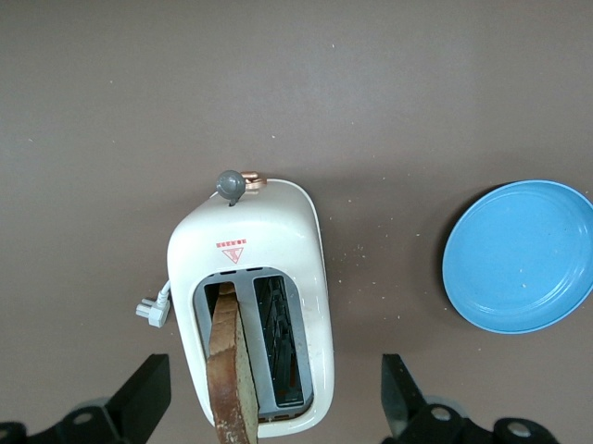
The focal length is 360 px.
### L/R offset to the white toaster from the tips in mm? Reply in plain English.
That's 23 mm left.

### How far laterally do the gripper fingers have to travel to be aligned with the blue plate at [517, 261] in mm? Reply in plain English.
About 289 mm right.

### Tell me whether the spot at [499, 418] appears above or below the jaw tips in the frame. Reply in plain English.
The spot at [499, 418] appears below the jaw tips in the frame.

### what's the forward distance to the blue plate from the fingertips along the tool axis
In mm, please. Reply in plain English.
Estimated 293 mm.

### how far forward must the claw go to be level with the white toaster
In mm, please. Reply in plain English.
Approximately 123 mm.

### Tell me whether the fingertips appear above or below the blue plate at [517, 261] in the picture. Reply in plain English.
The fingertips appear below the blue plate at [517, 261] in the picture.

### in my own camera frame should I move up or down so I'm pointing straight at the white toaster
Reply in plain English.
Head up to aim at the white toaster.

